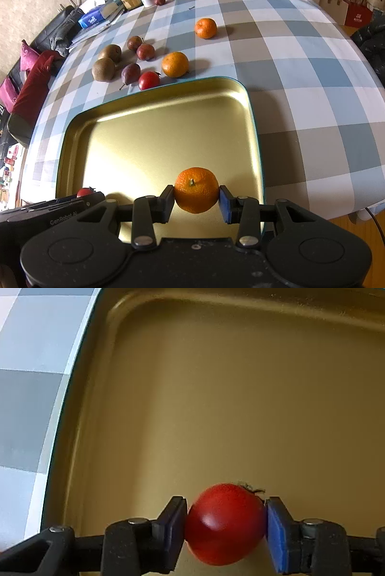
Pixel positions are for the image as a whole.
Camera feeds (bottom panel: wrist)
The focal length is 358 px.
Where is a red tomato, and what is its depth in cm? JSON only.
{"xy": [226, 524], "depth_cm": 13.3}
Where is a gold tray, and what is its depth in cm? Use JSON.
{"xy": [273, 377], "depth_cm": 21.3}
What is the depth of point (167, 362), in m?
0.210
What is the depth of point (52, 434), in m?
0.189
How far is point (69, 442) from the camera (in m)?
0.170
